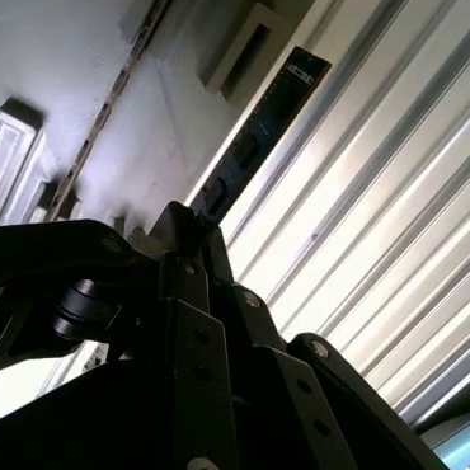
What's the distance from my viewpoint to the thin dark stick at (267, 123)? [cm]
13.5
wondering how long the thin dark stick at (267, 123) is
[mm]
54
